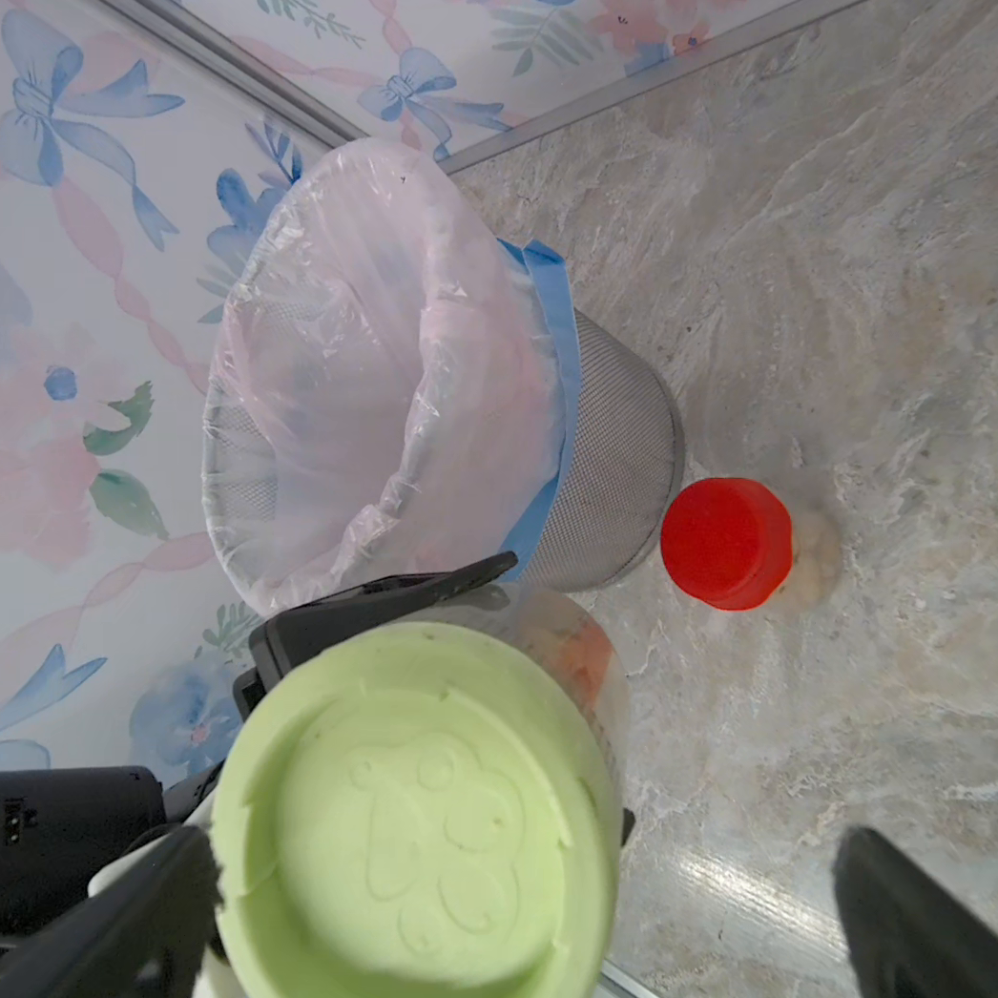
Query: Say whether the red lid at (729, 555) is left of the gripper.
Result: No
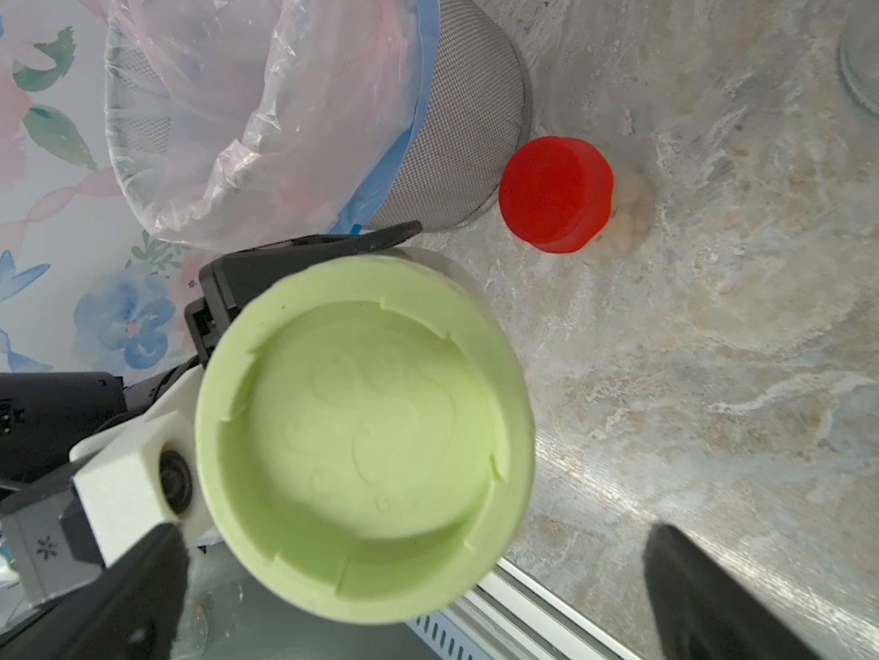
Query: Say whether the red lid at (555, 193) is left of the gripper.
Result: No
